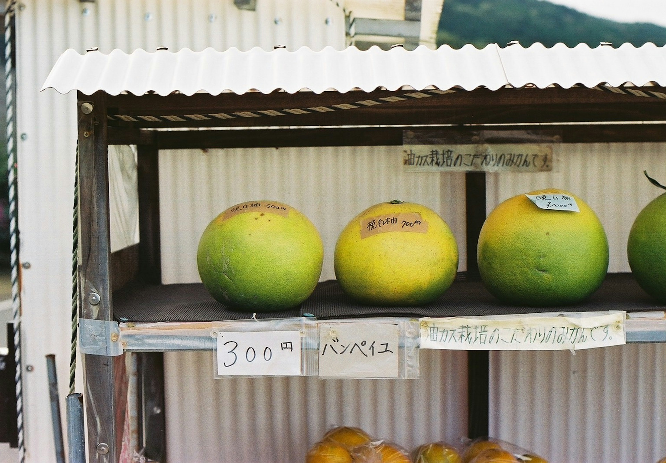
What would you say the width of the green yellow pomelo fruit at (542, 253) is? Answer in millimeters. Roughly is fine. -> 170
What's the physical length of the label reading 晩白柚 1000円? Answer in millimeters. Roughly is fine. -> 71
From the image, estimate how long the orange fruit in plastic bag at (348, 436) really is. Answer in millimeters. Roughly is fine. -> 77
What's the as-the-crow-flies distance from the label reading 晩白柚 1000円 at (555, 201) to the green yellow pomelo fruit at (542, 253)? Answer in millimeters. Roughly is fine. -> 78
